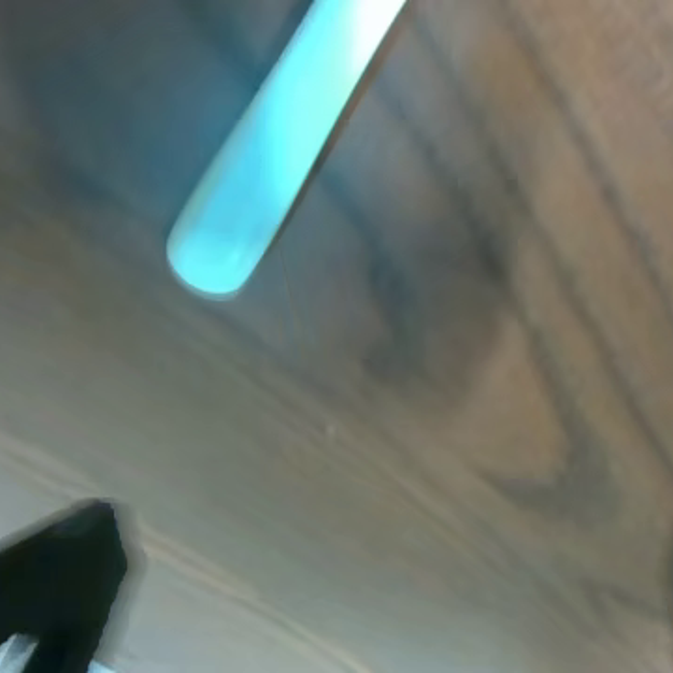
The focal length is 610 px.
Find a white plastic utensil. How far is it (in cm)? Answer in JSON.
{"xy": [251, 186], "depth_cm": 13.9}
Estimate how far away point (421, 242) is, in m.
0.14
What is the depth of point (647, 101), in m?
0.11
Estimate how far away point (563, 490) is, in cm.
19.3
